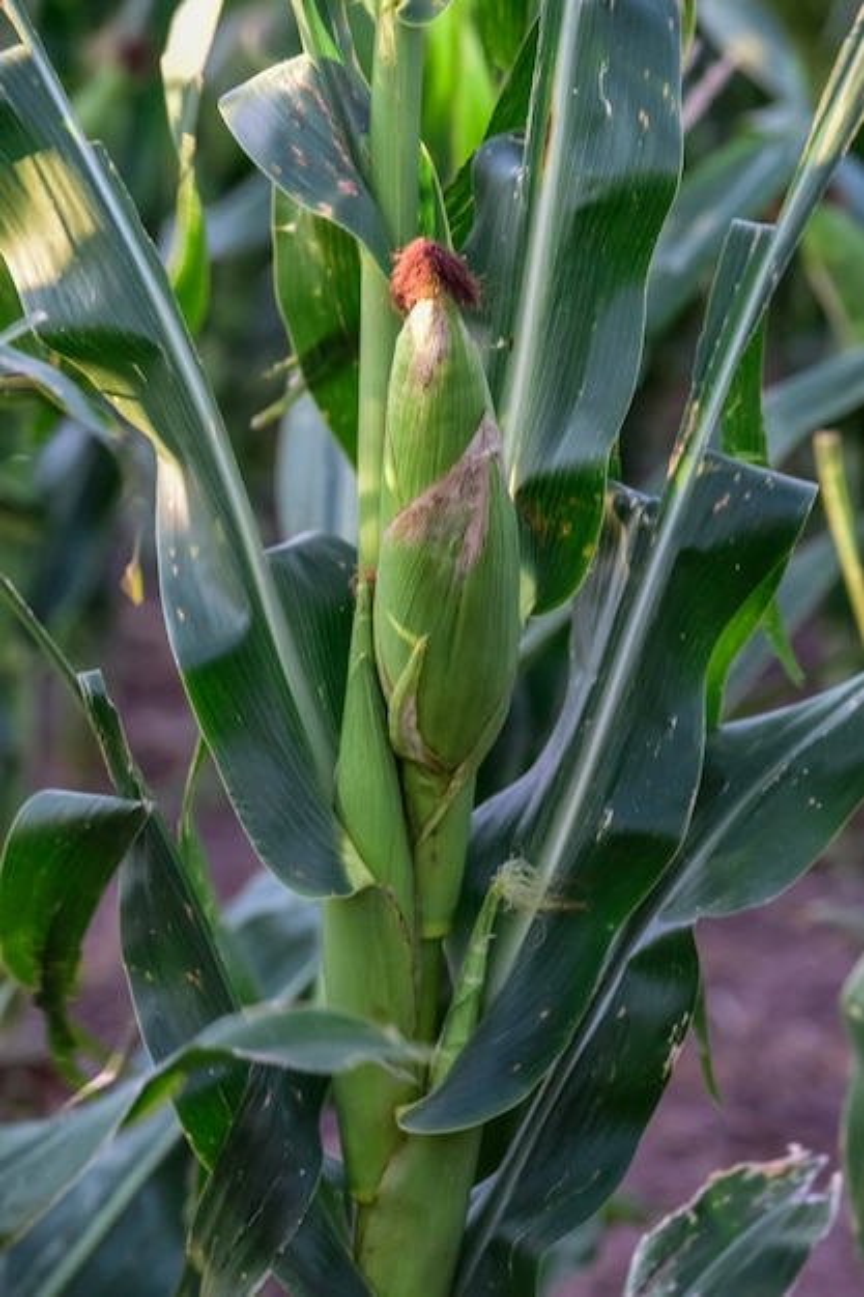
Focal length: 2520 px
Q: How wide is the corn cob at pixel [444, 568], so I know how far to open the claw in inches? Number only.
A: 2.1
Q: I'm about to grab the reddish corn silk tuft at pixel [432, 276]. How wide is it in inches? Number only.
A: 1.3
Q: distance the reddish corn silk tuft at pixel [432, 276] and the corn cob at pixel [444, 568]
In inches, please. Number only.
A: 4.5
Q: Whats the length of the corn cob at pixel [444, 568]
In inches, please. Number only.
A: 10.7
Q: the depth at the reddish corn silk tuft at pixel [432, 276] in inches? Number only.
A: 38.7
